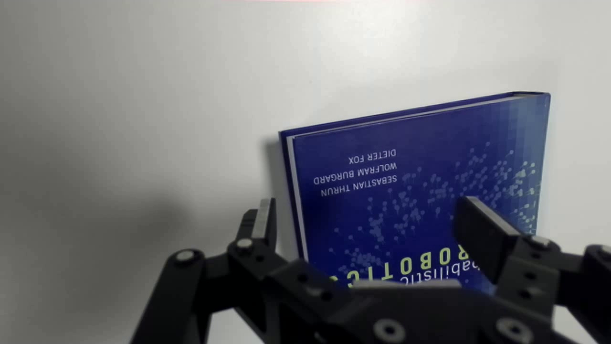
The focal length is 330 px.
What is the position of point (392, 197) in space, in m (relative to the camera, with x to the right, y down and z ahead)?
(0.068, 0.019, 0.244)

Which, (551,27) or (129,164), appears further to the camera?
(551,27)

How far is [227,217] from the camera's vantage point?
25.7 cm

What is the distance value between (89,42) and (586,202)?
46.0 centimetres

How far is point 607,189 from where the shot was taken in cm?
33.7

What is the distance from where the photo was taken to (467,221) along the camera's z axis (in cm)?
15.2

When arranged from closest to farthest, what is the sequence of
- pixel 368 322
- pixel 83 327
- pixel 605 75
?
pixel 368 322, pixel 83 327, pixel 605 75

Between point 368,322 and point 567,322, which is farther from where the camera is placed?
point 567,322

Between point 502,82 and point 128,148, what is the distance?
0.994 feet

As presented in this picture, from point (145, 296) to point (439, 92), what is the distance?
0.29 m

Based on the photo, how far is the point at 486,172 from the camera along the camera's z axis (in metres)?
0.26

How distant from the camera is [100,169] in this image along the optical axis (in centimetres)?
22.9

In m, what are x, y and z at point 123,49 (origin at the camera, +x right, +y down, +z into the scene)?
(-0.116, -0.080, 0.214)

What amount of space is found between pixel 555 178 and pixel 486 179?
11.8cm

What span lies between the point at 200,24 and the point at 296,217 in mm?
156

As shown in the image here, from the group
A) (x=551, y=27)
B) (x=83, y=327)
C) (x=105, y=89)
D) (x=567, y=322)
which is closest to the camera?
(x=105, y=89)

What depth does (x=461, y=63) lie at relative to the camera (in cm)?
26.6

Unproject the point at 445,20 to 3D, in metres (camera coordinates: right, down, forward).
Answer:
(0.113, -0.118, 0.255)

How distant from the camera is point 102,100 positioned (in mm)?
218

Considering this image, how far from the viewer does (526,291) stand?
0.272 feet

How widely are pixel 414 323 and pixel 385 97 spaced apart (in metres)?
0.21

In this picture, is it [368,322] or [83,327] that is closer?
[368,322]

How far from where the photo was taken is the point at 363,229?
0.25 meters
